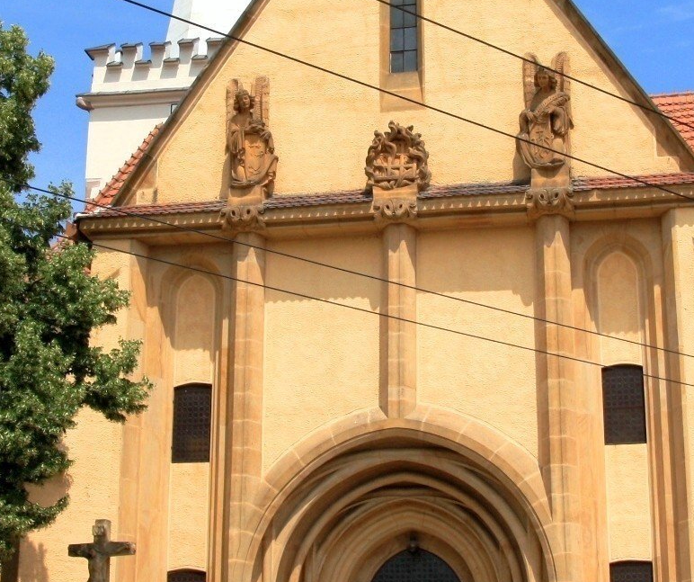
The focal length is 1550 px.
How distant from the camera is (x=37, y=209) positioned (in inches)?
821

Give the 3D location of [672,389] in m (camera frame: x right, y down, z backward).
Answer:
(4.72, 1.42, -22.20)

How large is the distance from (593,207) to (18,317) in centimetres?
859

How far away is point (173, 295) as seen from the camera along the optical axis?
24713mm

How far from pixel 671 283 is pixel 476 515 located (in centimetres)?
449

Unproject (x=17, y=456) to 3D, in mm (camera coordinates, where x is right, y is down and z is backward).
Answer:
(-3940, 1980, -18958)

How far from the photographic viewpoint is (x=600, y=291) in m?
23.3

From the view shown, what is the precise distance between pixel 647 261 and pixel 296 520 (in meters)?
6.52

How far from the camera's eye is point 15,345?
64.4 ft

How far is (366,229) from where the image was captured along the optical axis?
23947mm

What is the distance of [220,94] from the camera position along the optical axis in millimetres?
25110

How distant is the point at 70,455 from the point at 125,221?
377cm

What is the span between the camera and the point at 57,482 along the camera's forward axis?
77.0 ft

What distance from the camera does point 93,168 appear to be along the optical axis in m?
42.4

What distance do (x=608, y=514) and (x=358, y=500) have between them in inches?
150

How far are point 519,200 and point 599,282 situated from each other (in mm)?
1788

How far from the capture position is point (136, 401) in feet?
71.5

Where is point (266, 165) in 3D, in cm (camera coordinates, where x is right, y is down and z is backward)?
(-124, -196, -2414)
